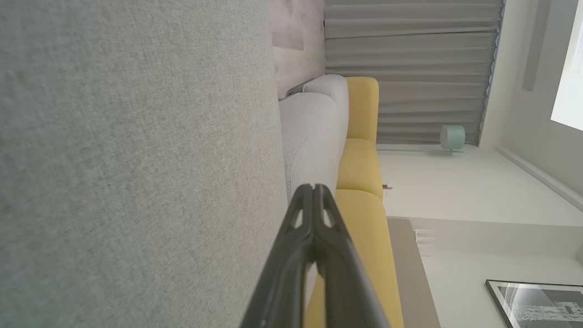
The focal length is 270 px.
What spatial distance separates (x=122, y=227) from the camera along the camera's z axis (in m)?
0.130

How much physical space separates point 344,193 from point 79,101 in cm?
164.5

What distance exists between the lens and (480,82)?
3.006 meters

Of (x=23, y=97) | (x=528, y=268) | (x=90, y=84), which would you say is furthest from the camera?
(x=528, y=268)

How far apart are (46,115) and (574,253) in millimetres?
2716

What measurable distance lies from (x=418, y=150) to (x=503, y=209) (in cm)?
140.5

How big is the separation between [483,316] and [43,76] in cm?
192.8

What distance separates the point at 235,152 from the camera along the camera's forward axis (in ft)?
0.767

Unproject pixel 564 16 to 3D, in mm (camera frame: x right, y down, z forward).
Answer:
(2387, -1297, 2137)

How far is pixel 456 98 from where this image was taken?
123.36 inches

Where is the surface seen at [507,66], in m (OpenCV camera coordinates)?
(2.361, -1.073, 2.786)

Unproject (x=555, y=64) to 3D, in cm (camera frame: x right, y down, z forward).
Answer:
(240.3, -91.3, 225.6)

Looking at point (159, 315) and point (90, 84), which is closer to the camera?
point (90, 84)

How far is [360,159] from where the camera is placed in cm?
215.2

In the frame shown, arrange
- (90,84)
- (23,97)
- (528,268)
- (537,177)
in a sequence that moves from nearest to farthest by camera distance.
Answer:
(23,97) → (90,84) → (528,268) → (537,177)

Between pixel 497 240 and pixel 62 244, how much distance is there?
2.361 metres

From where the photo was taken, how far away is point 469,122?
10.453 ft

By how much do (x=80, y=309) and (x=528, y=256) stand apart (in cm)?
250.5

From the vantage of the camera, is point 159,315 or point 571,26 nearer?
point 159,315

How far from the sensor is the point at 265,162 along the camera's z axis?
1.017 ft

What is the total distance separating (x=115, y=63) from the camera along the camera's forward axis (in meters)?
0.126

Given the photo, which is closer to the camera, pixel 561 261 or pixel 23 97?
pixel 23 97

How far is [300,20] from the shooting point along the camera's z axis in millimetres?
2019
